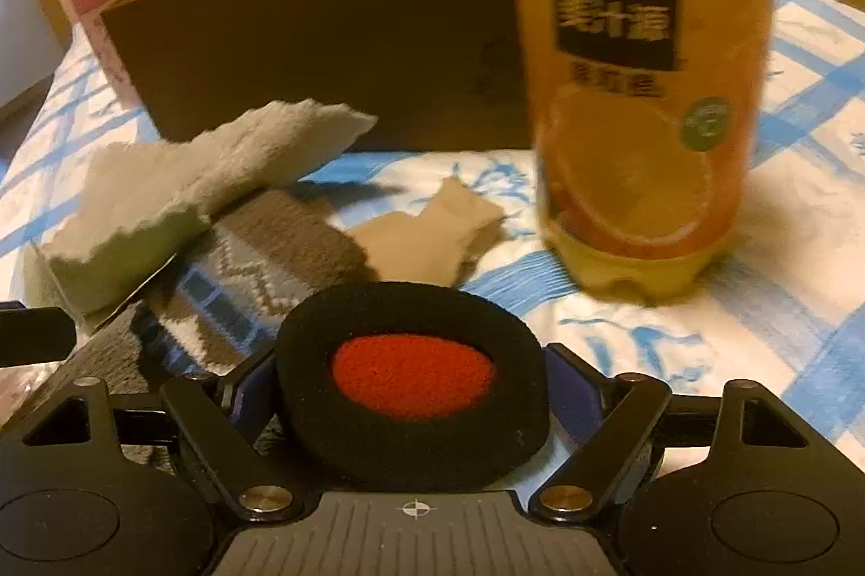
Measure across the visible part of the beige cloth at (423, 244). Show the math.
Physical size ≈ 5.9 cm
Edges: (375, 270), (498, 206)
Apparent size = √((498 - 375)² + (270 - 206)²) = 139 px
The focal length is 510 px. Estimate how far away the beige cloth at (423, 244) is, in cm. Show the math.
Distance = focal length × physical size / apparent size = 510 × 5.9 / 139 = 21.6 cm
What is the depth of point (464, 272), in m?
0.210
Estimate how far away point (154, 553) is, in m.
0.046
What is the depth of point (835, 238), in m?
0.175
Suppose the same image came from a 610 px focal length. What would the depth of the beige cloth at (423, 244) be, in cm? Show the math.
Distance = focal length × physical size / apparent size = 610 × 5.9 / 139 = 25.9 cm
